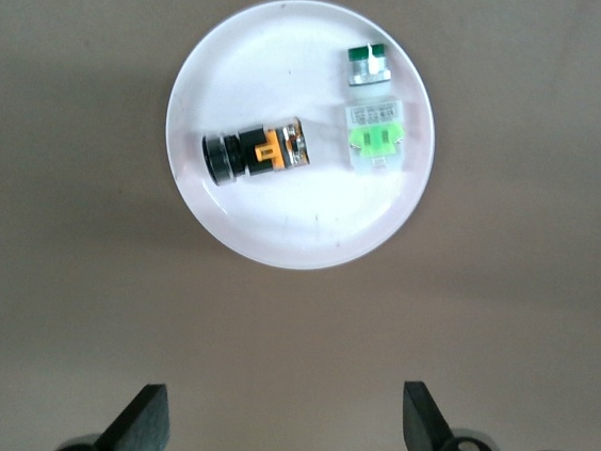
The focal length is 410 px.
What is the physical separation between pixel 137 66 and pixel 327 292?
0.734 ft

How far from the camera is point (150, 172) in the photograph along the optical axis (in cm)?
31.9

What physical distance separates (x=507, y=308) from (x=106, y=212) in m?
0.345

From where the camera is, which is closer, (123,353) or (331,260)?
(331,260)

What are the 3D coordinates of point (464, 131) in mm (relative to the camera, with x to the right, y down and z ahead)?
(118, -68, 295)

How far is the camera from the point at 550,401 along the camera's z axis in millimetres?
386

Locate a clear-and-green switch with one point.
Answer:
(374, 133)

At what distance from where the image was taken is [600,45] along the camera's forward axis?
269mm

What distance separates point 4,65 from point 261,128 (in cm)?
18.8

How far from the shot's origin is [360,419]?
0.405 m

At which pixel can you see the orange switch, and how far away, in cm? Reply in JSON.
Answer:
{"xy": [255, 151], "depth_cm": 27.2}

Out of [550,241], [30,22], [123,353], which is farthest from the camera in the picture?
[123,353]

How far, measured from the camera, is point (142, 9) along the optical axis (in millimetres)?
277

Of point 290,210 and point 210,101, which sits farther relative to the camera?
point 290,210

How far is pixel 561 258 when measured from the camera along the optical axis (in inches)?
12.94

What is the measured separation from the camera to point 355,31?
0.267m

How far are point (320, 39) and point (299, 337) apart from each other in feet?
0.799

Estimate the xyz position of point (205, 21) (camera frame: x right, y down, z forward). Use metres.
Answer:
(-0.063, -0.135, 0.278)

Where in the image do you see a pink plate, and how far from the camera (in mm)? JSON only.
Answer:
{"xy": [288, 232], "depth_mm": 329}

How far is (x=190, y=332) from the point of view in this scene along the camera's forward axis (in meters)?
0.374
